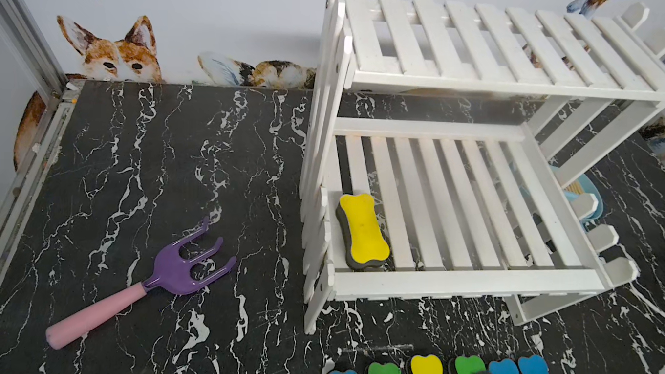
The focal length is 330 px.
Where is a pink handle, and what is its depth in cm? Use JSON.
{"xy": [90, 317], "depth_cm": 36.9}
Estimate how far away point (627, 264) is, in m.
0.31
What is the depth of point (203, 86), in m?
0.60
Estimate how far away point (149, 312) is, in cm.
39.4
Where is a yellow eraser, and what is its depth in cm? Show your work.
Location: (367, 248)
Endpoints: (355, 195), (370, 267)
Apparent size = sqrt((370 - 355)**2 + (267 - 195)**2) = 74 px
True size ~ 6.9 cm
Distance from the camera = focal length * true size / apparent size = 330 * 6.9 / 74 = 30.8 cm
